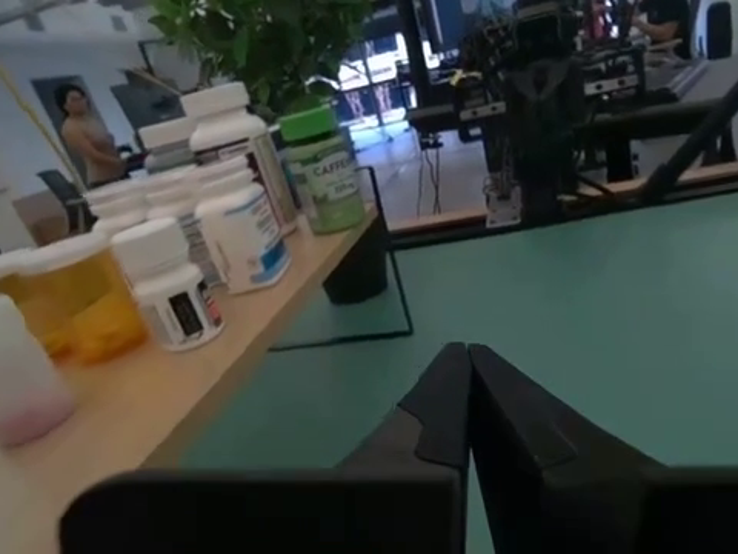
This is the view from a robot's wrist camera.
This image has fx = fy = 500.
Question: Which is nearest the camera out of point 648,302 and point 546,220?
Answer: point 648,302

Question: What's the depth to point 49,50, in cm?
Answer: roughly 437.9 cm

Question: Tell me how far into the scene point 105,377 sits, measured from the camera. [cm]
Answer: roughly 27.3 cm

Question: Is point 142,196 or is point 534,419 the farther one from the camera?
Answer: point 142,196

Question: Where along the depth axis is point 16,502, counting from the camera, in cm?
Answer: roughly 19.1 cm

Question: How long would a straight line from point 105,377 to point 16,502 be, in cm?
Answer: roughly 8.8 cm

